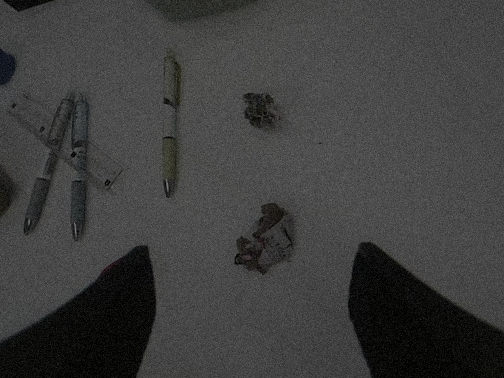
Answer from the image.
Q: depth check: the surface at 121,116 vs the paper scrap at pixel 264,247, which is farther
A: the surface at 121,116
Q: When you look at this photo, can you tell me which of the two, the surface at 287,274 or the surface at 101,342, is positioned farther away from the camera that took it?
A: the surface at 287,274
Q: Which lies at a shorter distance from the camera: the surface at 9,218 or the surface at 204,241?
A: the surface at 204,241
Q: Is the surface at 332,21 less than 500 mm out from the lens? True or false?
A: true
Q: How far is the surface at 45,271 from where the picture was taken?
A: 360 mm
